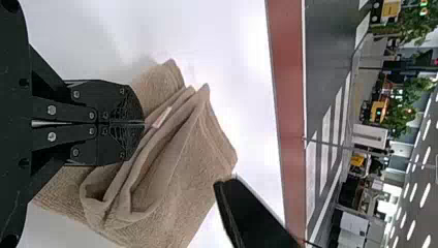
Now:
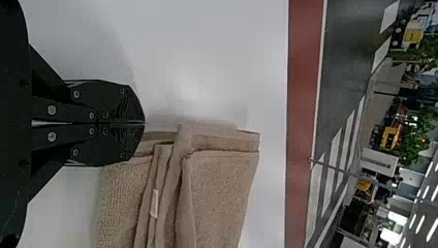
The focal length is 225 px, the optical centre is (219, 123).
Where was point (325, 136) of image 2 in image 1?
[316, 115]
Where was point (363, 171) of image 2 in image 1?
[355, 146]
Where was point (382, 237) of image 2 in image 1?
[379, 209]
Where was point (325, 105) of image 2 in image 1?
[313, 84]
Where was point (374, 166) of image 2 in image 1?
[366, 141]
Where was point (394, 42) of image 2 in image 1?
[373, 18]
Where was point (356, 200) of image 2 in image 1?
[352, 176]
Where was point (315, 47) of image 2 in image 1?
[297, 25]
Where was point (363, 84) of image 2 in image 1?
[347, 60]
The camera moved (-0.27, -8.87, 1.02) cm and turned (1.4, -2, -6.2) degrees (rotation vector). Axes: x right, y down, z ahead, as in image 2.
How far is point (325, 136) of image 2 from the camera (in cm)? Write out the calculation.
Same point in image 1: (316, 115)
Lens distortion: small
Without the rotation = (316, 115) rotated by (-1.4, 2, 6.2) degrees = (325, 132)
Shift in y = 132 - 136 = -4 px, too small to triangulate
Depth ≈ 373.3 cm
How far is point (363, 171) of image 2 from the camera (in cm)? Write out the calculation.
Same point in image 1: (355, 146)
Lens distortion: small
Without the rotation = (355, 146) rotated by (-1.4, 2, 6.2) degrees = (363, 168)
Shift in y = 168 - 171 = -3 px, too small to triangulate
Depth ≈ 686.6 cm
